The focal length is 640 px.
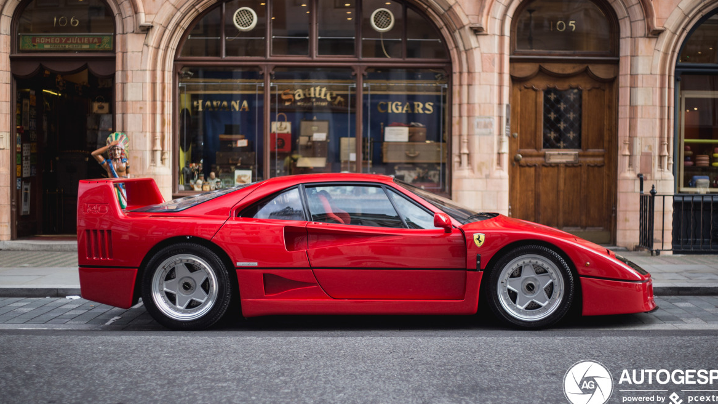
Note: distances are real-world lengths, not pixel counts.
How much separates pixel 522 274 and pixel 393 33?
6612mm

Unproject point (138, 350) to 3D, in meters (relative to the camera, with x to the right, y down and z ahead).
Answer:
(-1.62, 1.09, 4.73)

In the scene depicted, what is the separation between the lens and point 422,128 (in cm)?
1094

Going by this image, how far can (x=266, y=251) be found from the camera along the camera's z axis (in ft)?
17.2

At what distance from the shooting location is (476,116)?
10.5 m

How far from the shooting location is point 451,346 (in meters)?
4.82

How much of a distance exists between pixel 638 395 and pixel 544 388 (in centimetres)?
54

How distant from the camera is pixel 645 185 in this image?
10388 mm

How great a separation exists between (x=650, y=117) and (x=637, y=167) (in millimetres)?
840

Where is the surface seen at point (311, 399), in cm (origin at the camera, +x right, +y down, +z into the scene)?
(-27, 112, 365)

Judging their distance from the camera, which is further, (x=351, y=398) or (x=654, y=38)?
(x=654, y=38)

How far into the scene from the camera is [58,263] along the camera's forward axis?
29.1ft

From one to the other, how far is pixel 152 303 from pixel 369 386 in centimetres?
228

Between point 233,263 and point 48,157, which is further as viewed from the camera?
point 48,157

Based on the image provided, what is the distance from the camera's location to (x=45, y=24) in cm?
1074

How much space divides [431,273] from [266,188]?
159cm

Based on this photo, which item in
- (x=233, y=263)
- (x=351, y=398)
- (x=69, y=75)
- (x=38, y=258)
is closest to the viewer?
(x=351, y=398)

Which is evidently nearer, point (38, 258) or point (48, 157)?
point (38, 258)

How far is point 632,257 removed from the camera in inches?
372

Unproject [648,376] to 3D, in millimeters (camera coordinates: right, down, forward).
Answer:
(1834, 1104, 4071)

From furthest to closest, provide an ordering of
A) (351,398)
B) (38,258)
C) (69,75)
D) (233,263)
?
(69,75) → (38,258) → (233,263) → (351,398)

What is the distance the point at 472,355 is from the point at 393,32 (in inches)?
292

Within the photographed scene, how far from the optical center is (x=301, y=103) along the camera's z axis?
10.9m
